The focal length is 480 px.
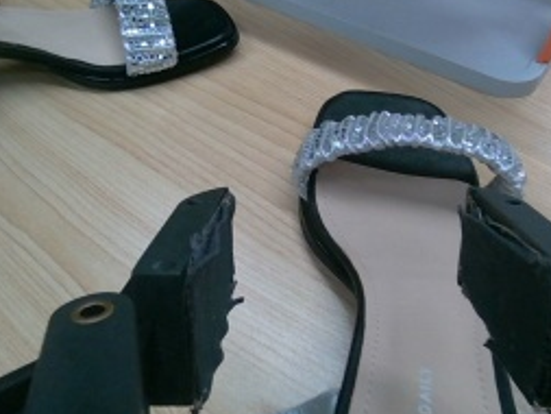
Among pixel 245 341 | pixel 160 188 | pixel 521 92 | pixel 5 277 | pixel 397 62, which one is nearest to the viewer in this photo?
pixel 245 341

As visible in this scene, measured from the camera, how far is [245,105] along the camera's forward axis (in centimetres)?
28.7

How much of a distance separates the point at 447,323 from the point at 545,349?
0.099 meters

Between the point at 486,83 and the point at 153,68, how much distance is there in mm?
203

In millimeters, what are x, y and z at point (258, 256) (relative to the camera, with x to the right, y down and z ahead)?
(-8, 22, 221)

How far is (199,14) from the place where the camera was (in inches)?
12.60

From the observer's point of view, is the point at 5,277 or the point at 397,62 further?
the point at 397,62

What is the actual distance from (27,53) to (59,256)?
14.2 centimetres

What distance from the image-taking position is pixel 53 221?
243mm

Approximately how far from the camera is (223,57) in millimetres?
319

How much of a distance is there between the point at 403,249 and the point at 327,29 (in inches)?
7.77

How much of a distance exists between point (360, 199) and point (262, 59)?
5.73 inches

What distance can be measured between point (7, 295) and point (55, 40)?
17.0 centimetres

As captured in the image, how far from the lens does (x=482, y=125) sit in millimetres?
264

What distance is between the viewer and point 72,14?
0.325 m

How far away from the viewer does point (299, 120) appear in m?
0.276

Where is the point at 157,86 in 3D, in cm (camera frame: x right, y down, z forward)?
(-7.4, -7.7, 30.4)

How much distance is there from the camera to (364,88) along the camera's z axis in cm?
29.0

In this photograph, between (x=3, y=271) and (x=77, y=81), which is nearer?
(x=3, y=271)

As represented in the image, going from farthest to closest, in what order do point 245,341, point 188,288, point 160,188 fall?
point 160,188
point 245,341
point 188,288

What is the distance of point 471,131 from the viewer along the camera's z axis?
0.194 metres

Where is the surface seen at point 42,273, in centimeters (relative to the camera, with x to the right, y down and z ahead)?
(-10.6, 3.0, 22.4)

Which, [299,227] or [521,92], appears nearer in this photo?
[299,227]
